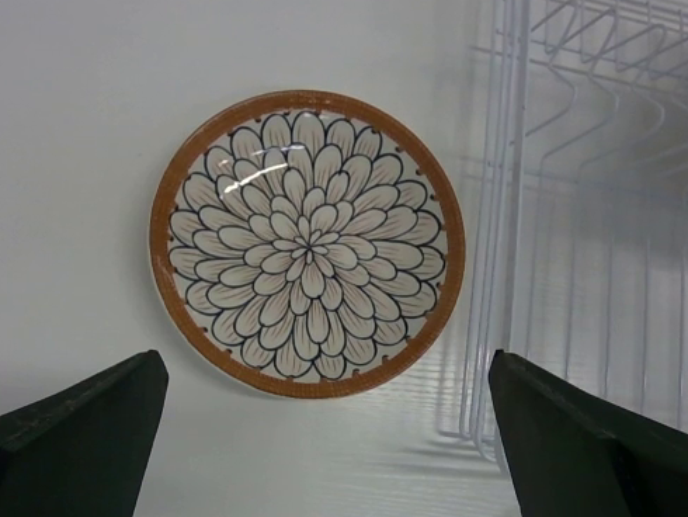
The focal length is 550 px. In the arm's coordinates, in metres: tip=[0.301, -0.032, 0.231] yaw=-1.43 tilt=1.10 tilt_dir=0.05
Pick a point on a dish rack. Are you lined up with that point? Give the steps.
Dish rack: at (626, 269)
Where the gripper would land, going straight down: (280, 395)
Error right in the image ≈ 0.270 m
Error up in the image ≈ 0.097 m
Image right, in the arm's axes = (cos(yaw), sin(yaw)) = (cos(-1.43), sin(-1.43)) = (0.140, -0.990)
Image up, in the arm's axes = (-sin(yaw), cos(yaw)) = (0.990, 0.140)
Move = error right × image right + error up × image up = 0.270 × (0.140, -0.990) + 0.097 × (0.990, 0.140) = (0.134, -0.254) m
Target = tip + move = (0.301, -0.032) + (0.134, -0.254) = (0.435, -0.286) m
Distance to move = √(0.134² + (-0.254)²) = 0.287 m
Lined up (within 0.02 m)? 0.287 ≥ 0.02, so no
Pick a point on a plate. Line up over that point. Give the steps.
Plate: at (308, 240)
Where the gripper would land, going straight down: (280, 395)
Error right in the image ≈ 0.018 m
Error up in the image ≈ 0.106 m
Image right, in the arm's axes = (cos(yaw), sin(yaw)) = (cos(-1.43), sin(-1.43)) = (0.140, -0.990)
Image up, in the arm's axes = (-sin(yaw), cos(yaw)) = (0.990, 0.140)
Move = error right × image right + error up × image up = 0.018 × (0.140, -0.990) + 0.106 × (0.990, 0.140) = (0.107, -0.003) m
Target = tip + move = (0.301, -0.032) + (0.107, -0.003) = (0.408, -0.035) m
Distance to move = √(0.107² + (-0.003)²) = 0.107 m
Already lined up (within 0.02 m)? 0.107 ≥ 0.02, so no
